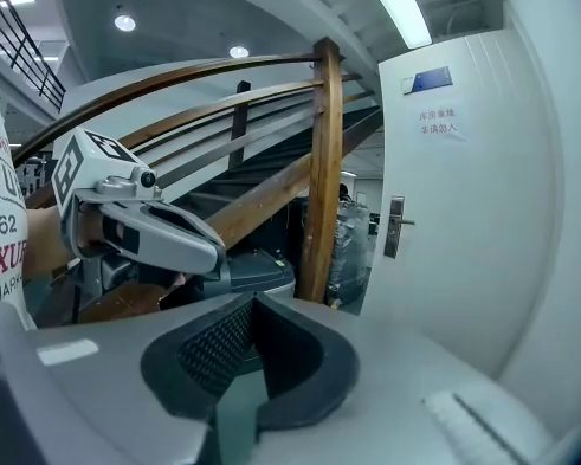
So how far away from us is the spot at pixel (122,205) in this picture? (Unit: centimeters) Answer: 11.0 cm
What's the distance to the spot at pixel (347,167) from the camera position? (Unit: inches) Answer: 187.1 in
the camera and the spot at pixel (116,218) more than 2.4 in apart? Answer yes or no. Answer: yes
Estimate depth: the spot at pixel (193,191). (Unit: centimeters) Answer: 179.7 cm
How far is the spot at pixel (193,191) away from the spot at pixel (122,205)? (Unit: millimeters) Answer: 1988 mm
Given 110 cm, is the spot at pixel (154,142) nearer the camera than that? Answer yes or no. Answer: no
